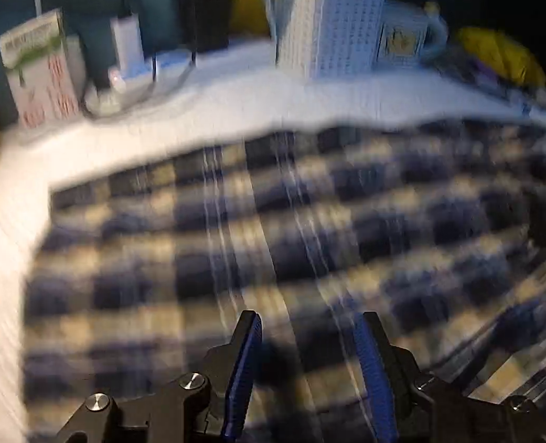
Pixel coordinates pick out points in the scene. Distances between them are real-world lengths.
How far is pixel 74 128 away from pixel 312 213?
0.262 metres

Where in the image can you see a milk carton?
(39, 71)

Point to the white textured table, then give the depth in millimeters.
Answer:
[228,102], 294 millimeters

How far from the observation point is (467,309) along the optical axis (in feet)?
0.462

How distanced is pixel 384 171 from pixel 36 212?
10.07 inches

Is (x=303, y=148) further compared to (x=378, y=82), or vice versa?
(x=378, y=82)

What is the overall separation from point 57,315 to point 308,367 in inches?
5.05

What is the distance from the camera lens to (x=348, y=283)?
15.3 cm

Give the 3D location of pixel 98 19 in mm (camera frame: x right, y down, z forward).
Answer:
(-195, -219, 263)

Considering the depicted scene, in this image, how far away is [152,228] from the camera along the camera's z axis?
0.174m

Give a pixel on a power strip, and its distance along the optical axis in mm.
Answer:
(138, 71), 295 mm

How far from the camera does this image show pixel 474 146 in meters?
0.215

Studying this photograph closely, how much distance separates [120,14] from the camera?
26.7 centimetres

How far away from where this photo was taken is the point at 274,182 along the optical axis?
0.192 meters

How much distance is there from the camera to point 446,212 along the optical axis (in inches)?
6.99

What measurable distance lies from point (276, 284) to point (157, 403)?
0.296 feet

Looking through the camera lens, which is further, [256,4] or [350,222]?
[256,4]

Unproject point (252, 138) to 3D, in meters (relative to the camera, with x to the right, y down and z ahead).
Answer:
(-0.015, -0.057, 0.217)

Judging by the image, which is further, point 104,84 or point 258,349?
point 104,84

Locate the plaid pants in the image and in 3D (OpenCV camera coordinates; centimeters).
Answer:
[290, 228], at (0.9, 0.4, 17.2)

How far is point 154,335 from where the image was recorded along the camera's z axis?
0.132 metres
